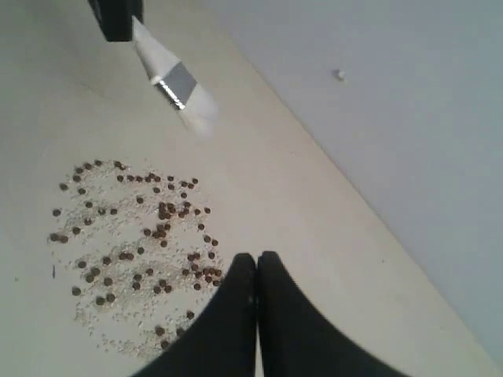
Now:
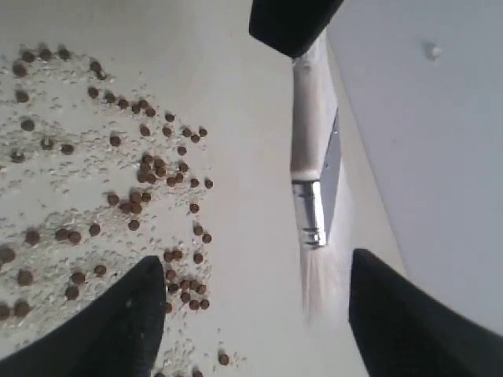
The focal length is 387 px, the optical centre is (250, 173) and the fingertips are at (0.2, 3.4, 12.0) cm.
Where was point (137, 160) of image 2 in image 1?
[156, 207]
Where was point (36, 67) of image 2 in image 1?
[85, 174]
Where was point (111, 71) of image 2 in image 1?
[128, 164]
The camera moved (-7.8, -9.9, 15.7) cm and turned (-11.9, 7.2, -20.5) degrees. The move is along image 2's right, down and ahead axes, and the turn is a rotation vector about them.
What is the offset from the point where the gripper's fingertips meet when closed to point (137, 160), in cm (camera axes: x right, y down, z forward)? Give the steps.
Same point in image 1: (156, 207)
Lens distortion: small
Without the rotation = (156, 207) rotated by (11.9, -7.2, 20.5) degrees = (110, 82)
Shift in y = 82 - 160 = -78 px
Pixels from centre = 82 - 173 = -91 px
Depth = (focal length · move down - pixels from centre · move ahead) / shift = (387 · (-9.9) - (-91) · 15.7) / (-78) = (-3831.3 - (-1428.7)) / (-78) = -2402.6 / (-78) = 30.8 cm
Right of the camera = (x - centre x) · depth / focal length = (137 - 250) · 30.8 / 387 = -9.0 cm
Down from the camera = (y - centre y) · depth / focal length = (160 - 173) · 30.8 / 387 = -1.0 cm
Offset = (right, down, depth) - fingertips = (-9.0, -1.0, 30.8) - (0.2, 3.4, 12.0) = (-9.2, -4.4, 18.8) cm
If I closed now, would that point be between the fingertips? no
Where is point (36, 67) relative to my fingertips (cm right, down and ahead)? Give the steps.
Same point in image 1: (85, 174)
Lens distortion: small
Without the rotation = (85, 174) rotated by (11.9, -7.2, 20.5) degrees = (44, 17)
Shift in y = 17 - 67 = -50 px
Pixels from centre = 17 - 173 = -156 px
Depth = (focal length · move down - pixels from centre · move ahead) / shift = (387 · (-9.9) - (-156) · 15.7) / (-50) = (-3831.3 - (-2449.2)) / (-50) = -1382.1 / (-50) = 27.6 cm
Right of the camera ≈ -15.1 cm
Down from the camera ≈ -7.5 cm
Offset = (right, down, depth) - fingertips = (-15.1, -7.5, 27.6) - (0.2, 3.4, 12.0) = (-15.3, -10.9, 15.6) cm
If I closed now, would that point be between the fingertips? no
